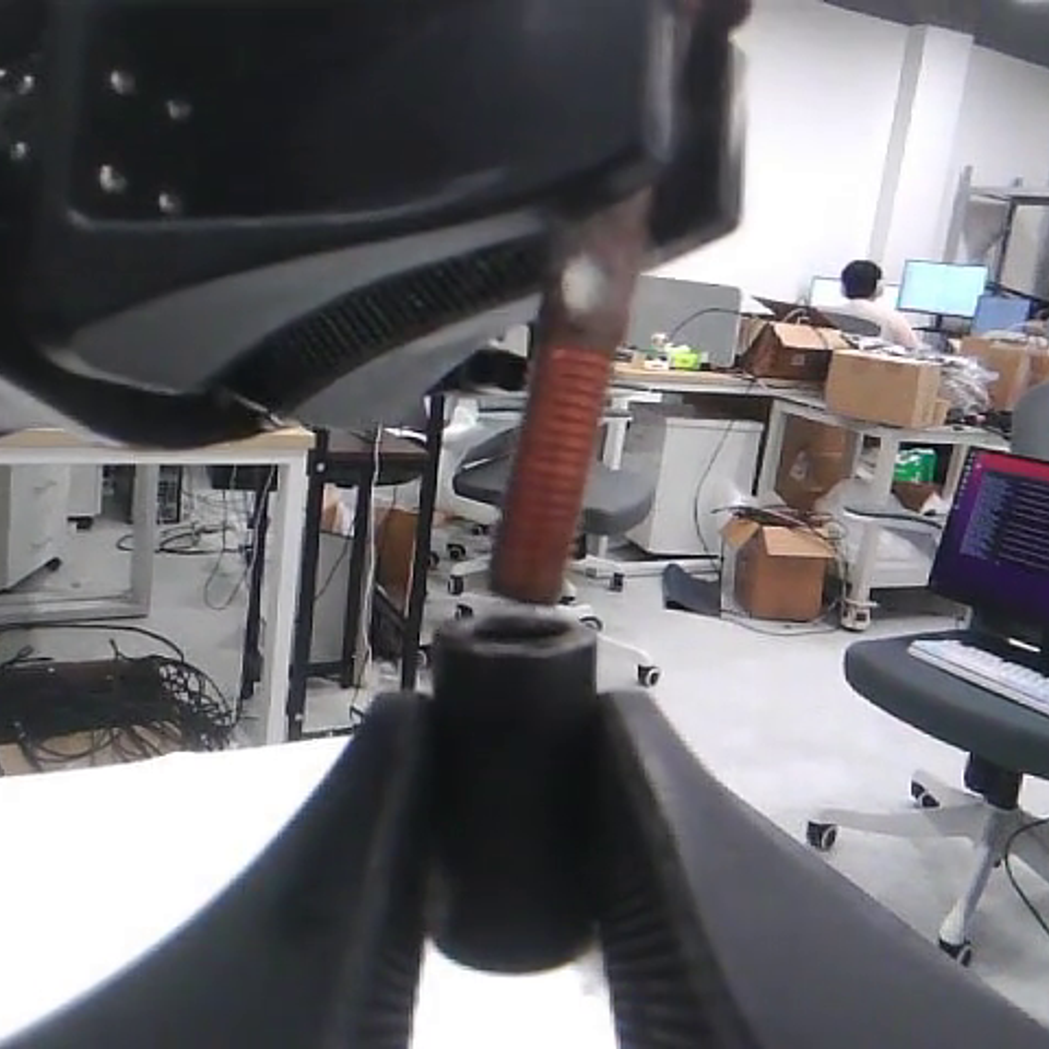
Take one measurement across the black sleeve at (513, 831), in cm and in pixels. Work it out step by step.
Actual size ≈ 3.7 cm
Endpoints: (513, 606), (513, 973)
Apparent size = 973 − 606 = 367 px
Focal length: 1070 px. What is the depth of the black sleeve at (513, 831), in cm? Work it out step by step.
Distance from the camera = focal length × actual size ÷ apparent size = 1070 × 3.7 ÷ 367 = 10.8 cm
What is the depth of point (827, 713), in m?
2.723
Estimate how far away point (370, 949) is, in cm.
7.3
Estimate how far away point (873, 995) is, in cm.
6.5
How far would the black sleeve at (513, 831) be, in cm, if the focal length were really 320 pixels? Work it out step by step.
Distance from the camera = focal length × actual size ÷ apparent size = 320 × 3.7 ÷ 367 = 3.2 cm
